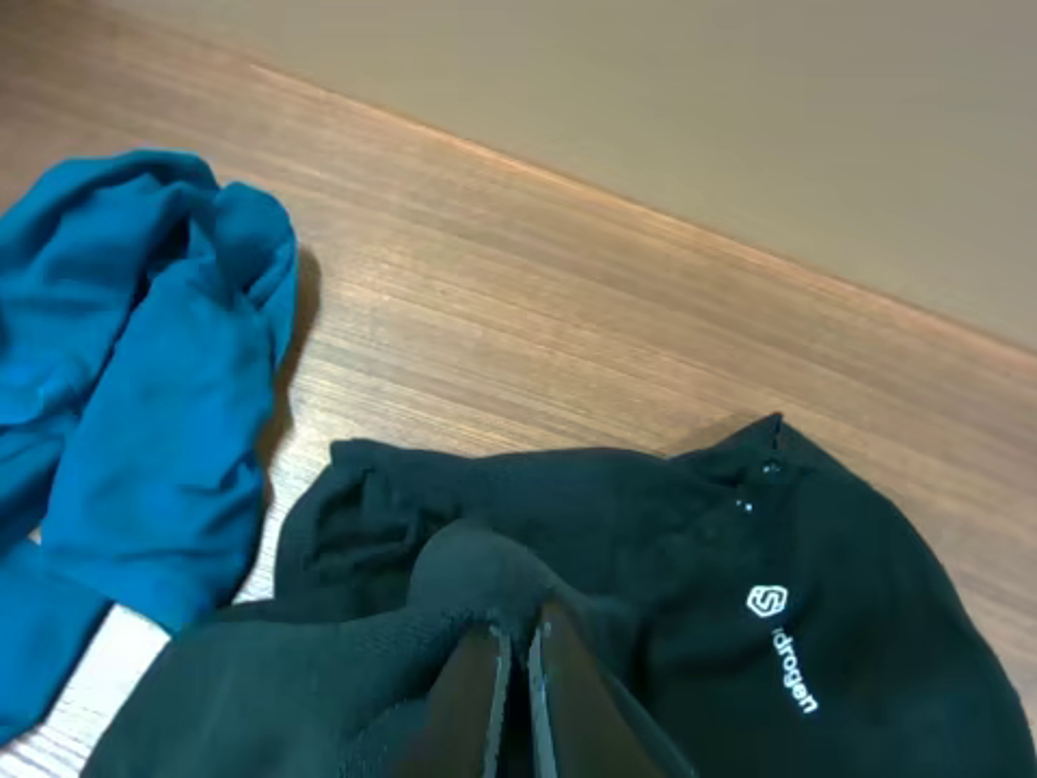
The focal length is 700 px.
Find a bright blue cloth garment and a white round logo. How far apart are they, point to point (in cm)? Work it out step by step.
Bright blue cloth garment: pixel (55, 398), depth: about 39.3 cm
White round logo: pixel (765, 595), depth: about 41.3 cm
Offset across the image: about 42.5 cm
Depth offset = 41.3 - 39.3 = 2.0 cm
Straight-line distance = sqrt(offset across the image^2 + depth offset^2) = sqrt(42.5^2 + 2.0^2) = 42.5 cm
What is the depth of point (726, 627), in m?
0.40
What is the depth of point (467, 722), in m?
0.06
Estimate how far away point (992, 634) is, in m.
0.45
